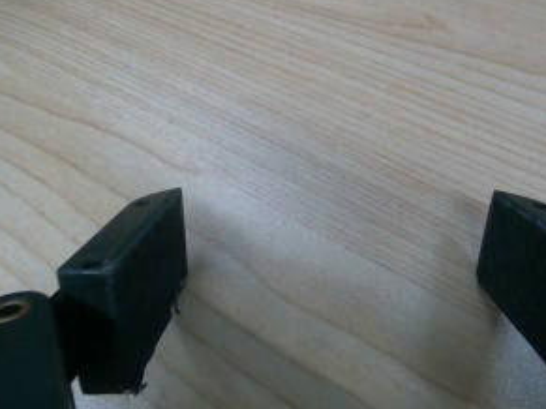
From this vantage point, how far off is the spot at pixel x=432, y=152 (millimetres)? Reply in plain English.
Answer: 118 millimetres.
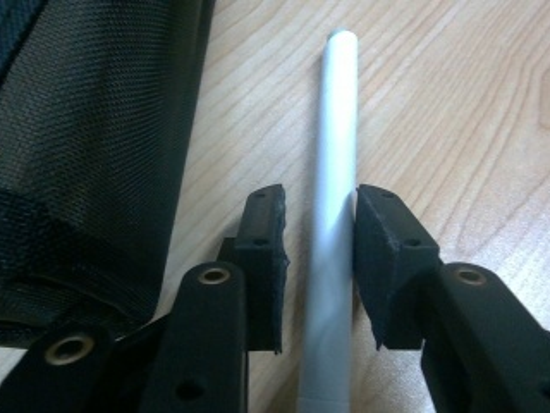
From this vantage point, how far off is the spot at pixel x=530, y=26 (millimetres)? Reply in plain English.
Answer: 145 millimetres.
